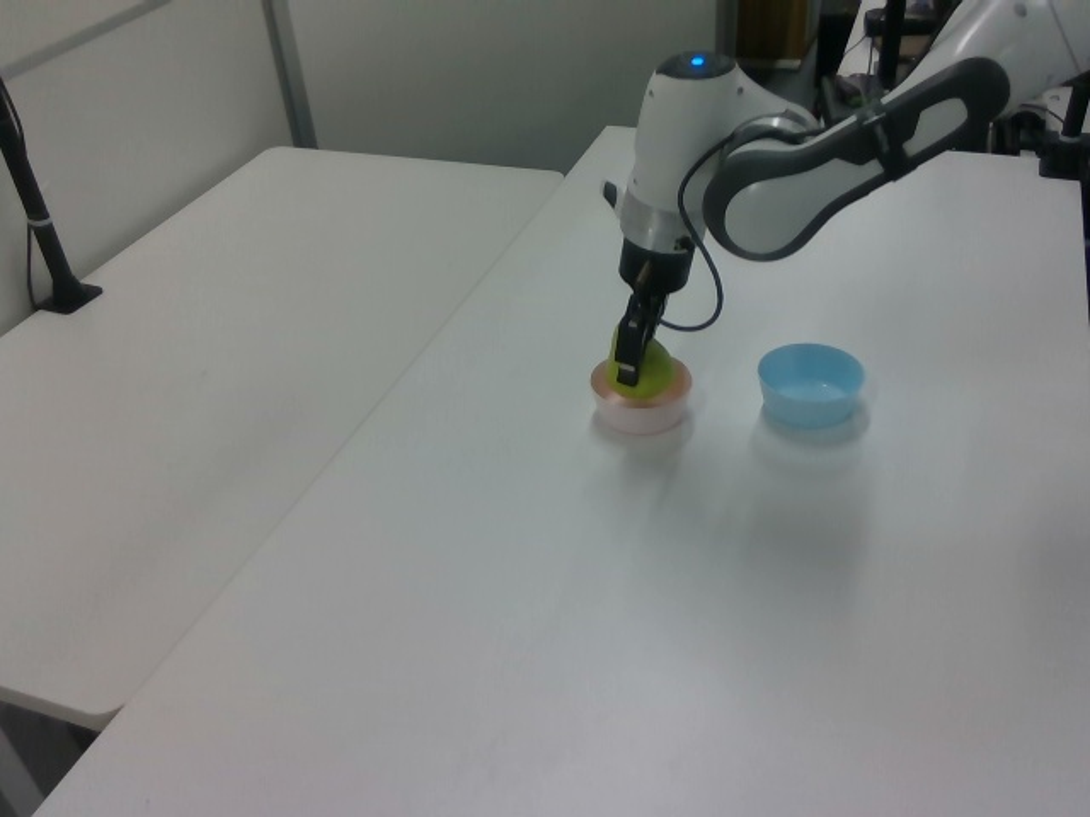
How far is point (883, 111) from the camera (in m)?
0.83
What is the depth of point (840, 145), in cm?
84.4
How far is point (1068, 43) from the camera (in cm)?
80.5
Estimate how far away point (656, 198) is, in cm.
98.5
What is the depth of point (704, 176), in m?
0.97
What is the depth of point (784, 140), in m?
0.90
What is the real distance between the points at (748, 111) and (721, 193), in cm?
10.4
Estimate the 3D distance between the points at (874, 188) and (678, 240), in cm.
20.8
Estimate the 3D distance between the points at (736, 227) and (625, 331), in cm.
20.3
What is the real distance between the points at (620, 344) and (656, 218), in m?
0.14
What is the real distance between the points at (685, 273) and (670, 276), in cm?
2.1
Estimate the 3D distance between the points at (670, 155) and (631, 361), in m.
0.23
